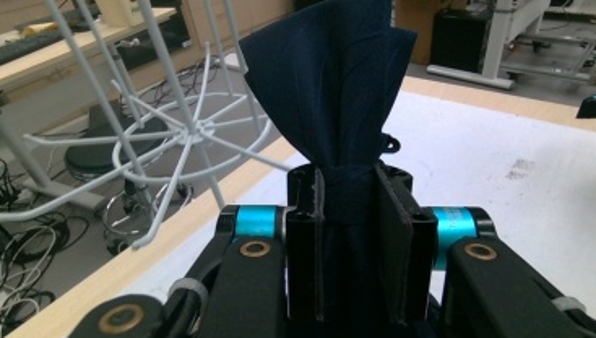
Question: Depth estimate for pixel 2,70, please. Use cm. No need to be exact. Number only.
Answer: 111

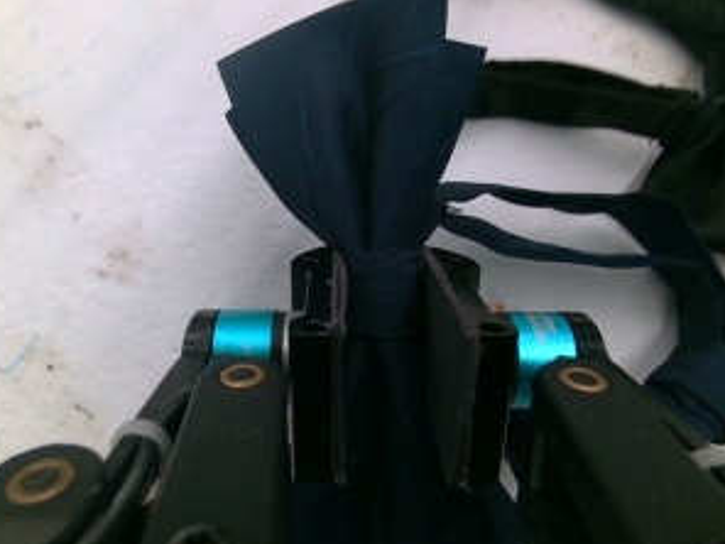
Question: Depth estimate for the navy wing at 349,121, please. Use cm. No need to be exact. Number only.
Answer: 9

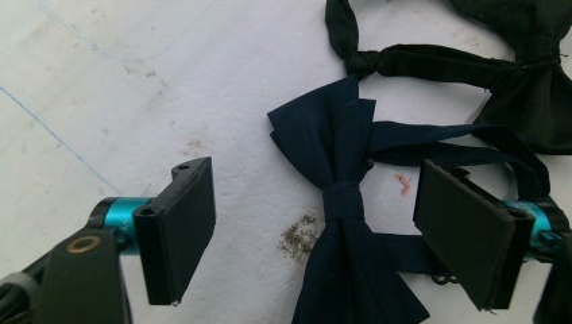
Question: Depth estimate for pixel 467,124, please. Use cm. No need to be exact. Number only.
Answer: 14

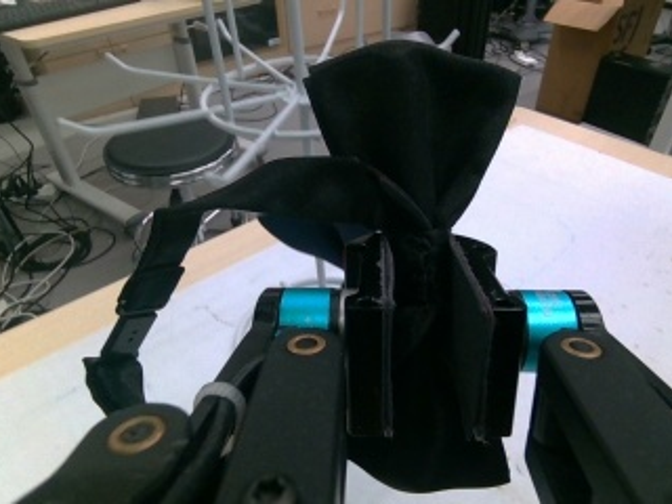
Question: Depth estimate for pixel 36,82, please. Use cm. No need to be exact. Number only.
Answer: 147

